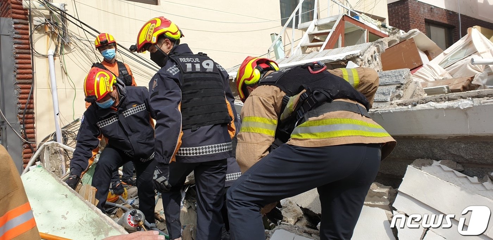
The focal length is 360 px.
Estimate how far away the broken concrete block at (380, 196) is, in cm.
301.4
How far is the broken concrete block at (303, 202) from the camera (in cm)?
342.0
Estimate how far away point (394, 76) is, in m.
3.490
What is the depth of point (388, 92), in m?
3.383
